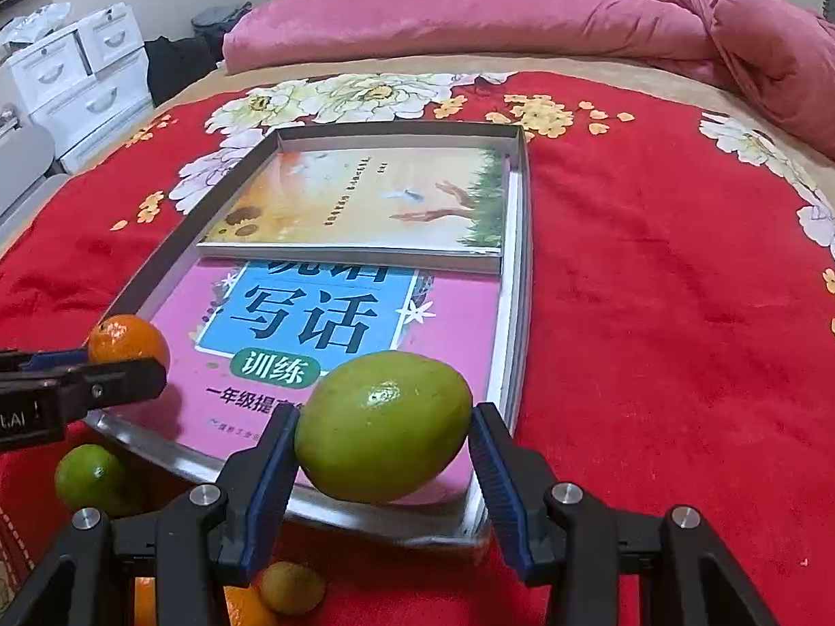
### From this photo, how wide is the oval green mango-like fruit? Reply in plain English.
My estimate is 4.5 cm.

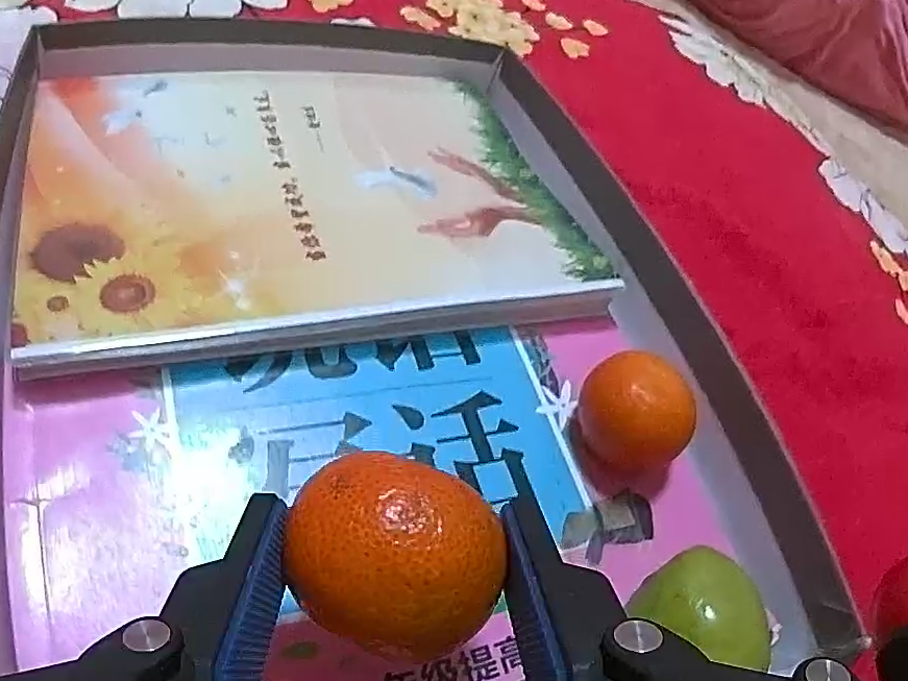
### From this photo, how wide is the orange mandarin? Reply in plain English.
My estimate is 3.9 cm.

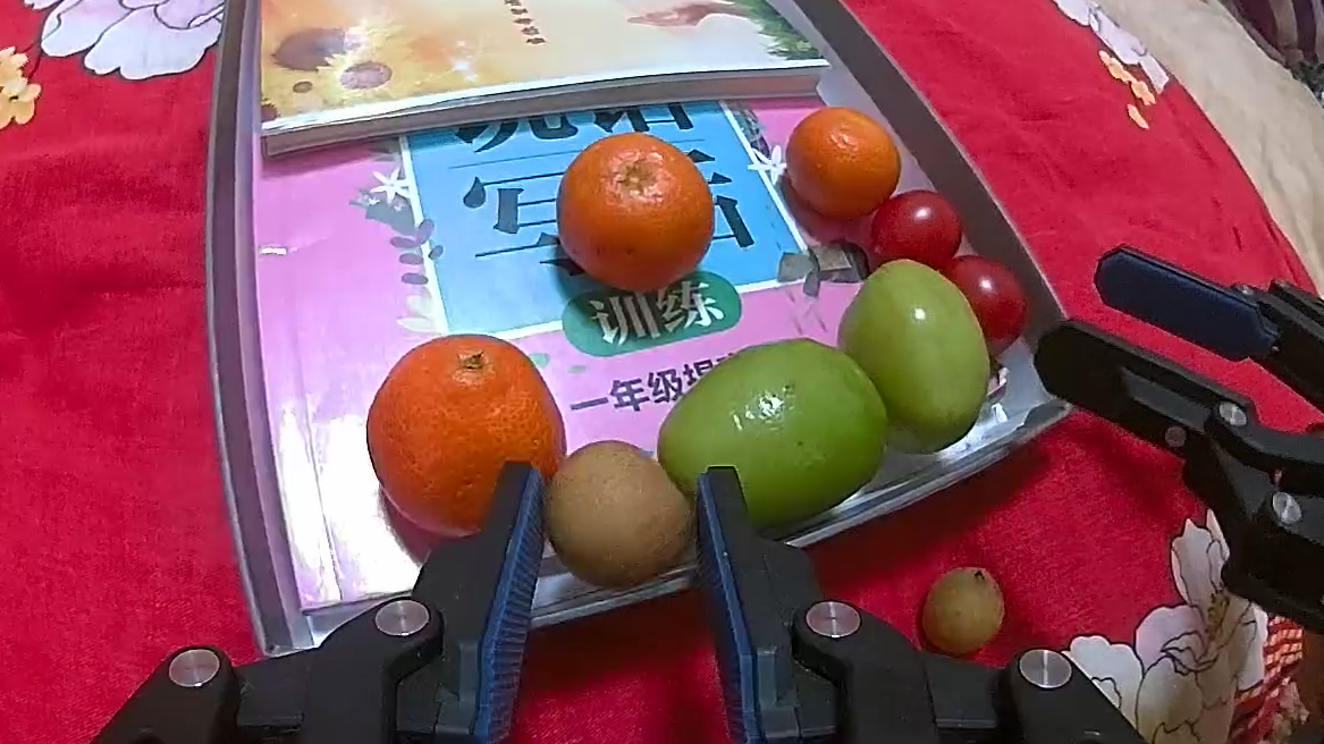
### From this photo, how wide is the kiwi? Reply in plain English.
My estimate is 2.4 cm.

